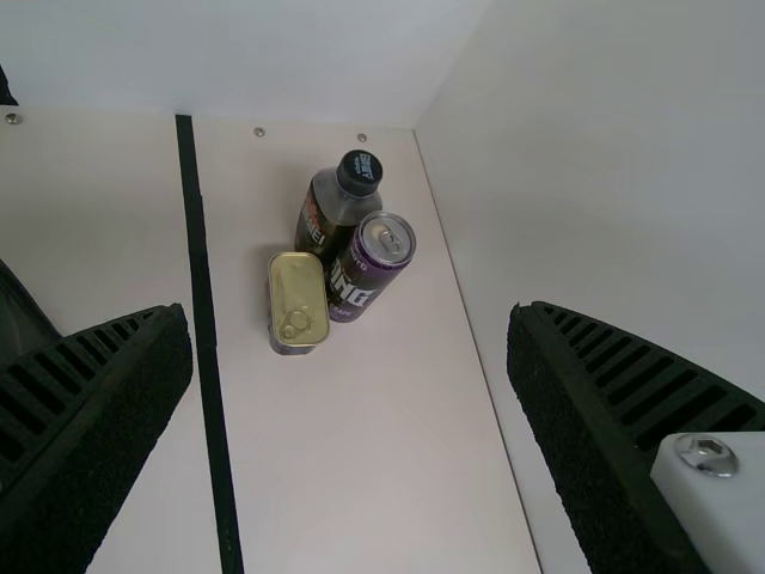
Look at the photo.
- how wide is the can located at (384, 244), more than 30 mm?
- yes
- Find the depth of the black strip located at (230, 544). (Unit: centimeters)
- Depth: 41.1 cm.
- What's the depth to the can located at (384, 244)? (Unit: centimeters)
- About 41.3 cm from the camera.
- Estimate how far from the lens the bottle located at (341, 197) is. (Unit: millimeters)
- Roughly 434 mm from the viewpoint.
